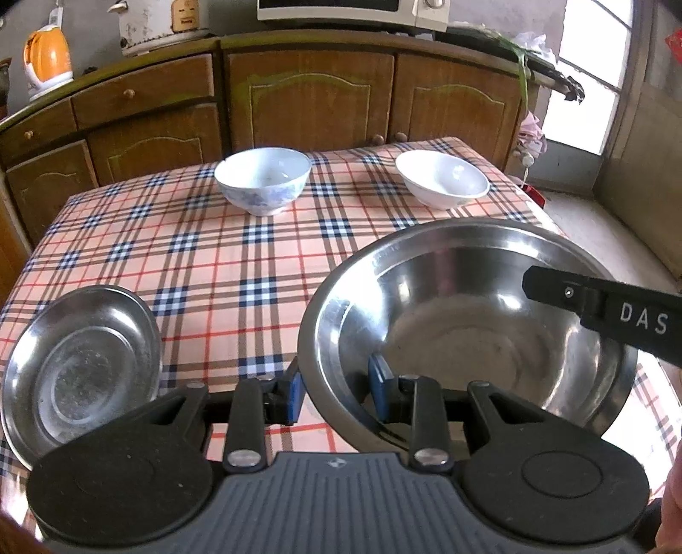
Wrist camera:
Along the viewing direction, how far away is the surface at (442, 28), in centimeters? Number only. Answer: 56.0
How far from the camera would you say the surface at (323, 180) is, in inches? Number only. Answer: 19.4
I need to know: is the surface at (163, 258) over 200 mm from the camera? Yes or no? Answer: yes
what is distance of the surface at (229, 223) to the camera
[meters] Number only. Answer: 0.406
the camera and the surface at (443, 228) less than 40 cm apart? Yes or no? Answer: yes
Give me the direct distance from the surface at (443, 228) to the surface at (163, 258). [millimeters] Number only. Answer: 331
